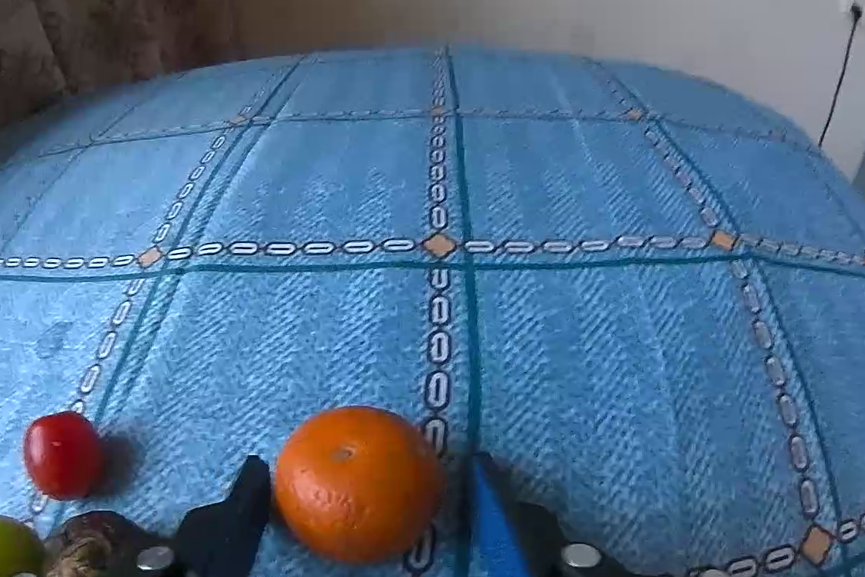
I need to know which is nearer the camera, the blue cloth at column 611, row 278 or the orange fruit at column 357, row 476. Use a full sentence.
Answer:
Of the blue cloth at column 611, row 278 and the orange fruit at column 357, row 476, the shallower in depth is the orange fruit.
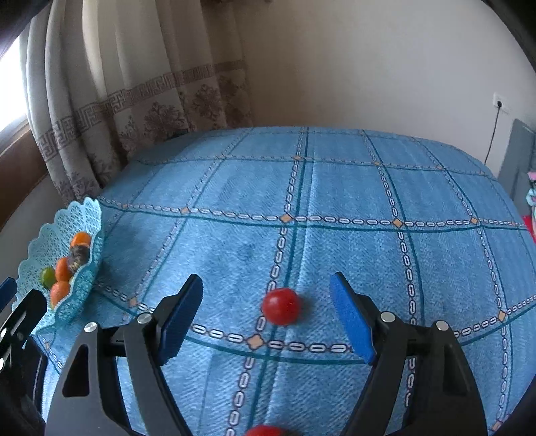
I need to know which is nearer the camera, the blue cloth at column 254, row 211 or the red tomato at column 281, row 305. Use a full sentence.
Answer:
Of the blue cloth at column 254, row 211 and the red tomato at column 281, row 305, the shallower in depth is the red tomato.
